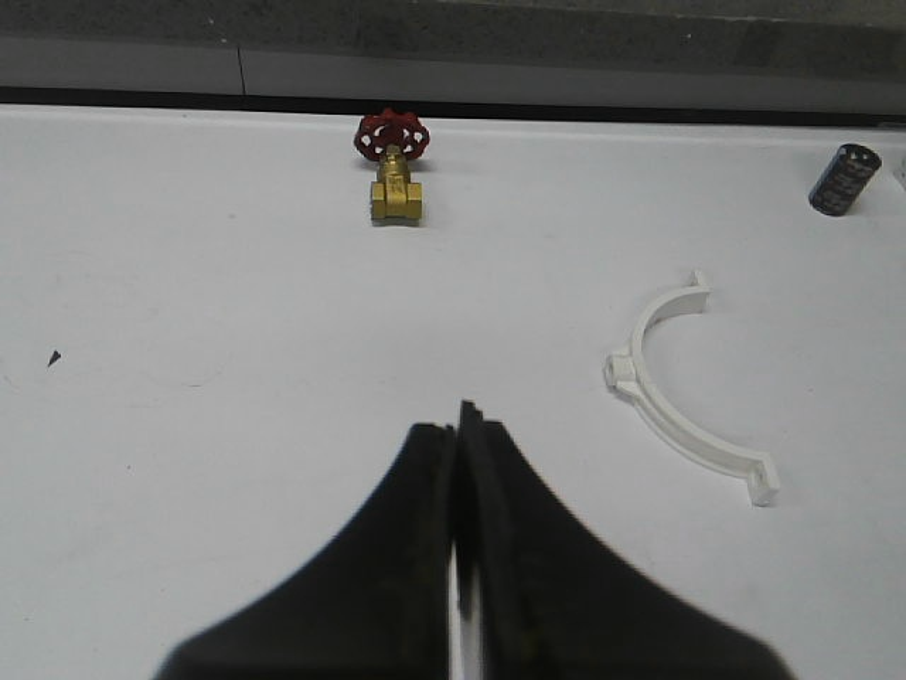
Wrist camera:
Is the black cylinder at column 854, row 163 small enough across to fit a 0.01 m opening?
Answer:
no
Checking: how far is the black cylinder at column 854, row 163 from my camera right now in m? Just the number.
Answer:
0.489
